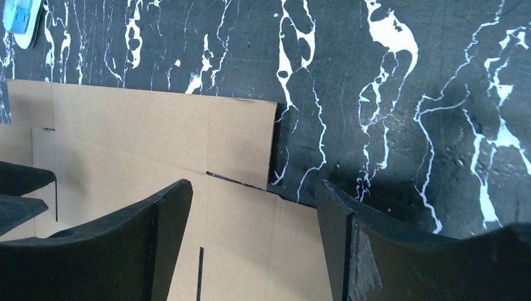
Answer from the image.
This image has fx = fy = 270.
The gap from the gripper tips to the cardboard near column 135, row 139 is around 16 cm.
